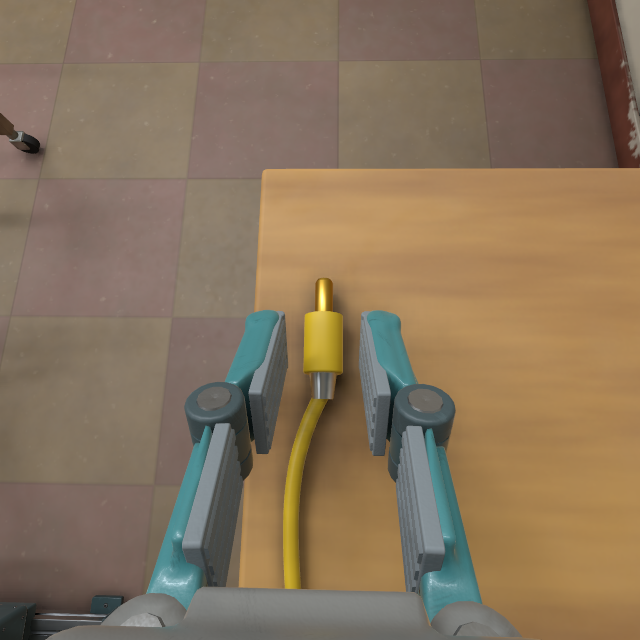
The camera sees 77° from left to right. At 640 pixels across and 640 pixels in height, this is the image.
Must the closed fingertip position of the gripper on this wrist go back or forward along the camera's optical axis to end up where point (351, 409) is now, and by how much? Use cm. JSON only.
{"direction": "forward", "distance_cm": 3.1}

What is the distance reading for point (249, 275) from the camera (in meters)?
0.96

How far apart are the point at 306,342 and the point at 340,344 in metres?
0.01

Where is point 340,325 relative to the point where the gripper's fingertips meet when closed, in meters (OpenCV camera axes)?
(0.008, -0.012, 0.027)

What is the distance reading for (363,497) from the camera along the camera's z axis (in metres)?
0.16

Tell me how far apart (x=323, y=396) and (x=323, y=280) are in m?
0.05

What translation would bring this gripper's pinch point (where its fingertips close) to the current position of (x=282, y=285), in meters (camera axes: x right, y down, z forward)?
(-0.018, -0.030, 0.045)

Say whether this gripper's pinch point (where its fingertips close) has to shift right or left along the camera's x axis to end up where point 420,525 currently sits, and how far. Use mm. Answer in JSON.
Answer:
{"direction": "right", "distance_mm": 18}

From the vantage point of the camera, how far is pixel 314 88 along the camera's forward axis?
108.7 cm

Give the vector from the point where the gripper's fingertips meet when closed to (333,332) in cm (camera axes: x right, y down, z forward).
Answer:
(0.5, -1.0, 2.4)

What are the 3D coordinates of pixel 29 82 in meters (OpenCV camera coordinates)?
(-0.803, -0.656, 1.114)

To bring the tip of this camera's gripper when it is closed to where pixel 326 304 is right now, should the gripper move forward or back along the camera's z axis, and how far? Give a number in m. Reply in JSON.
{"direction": "forward", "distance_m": 0.030}

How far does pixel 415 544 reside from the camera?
0.07 meters

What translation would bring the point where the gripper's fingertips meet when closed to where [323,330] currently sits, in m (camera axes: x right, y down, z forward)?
(0.001, -0.010, 0.023)

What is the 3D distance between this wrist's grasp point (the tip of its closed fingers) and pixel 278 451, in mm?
51

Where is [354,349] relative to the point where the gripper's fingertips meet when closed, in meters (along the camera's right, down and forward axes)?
(0.014, -0.002, 0.037)

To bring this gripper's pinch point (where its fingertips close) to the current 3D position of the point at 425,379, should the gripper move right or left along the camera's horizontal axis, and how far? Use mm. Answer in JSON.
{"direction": "right", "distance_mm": 43}

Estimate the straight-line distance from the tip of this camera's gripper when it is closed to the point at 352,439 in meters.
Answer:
0.05

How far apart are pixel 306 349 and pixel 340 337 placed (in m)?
0.01

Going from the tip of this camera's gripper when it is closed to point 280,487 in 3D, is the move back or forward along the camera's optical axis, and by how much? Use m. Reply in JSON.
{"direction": "forward", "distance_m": 0.024}
